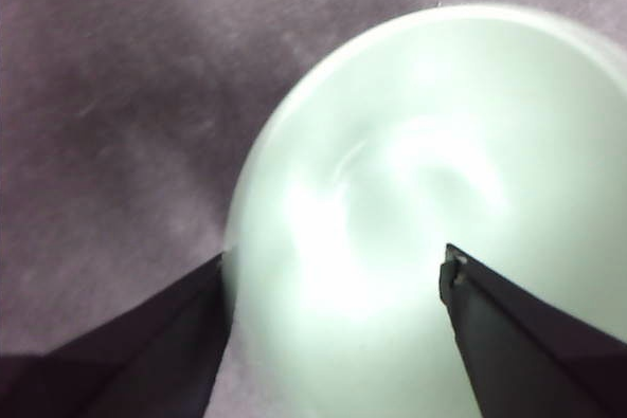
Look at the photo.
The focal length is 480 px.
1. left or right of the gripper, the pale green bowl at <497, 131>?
Right
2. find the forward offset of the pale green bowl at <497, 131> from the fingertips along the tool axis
Approximately 74 millimetres
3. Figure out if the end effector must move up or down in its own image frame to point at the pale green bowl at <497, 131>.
Up
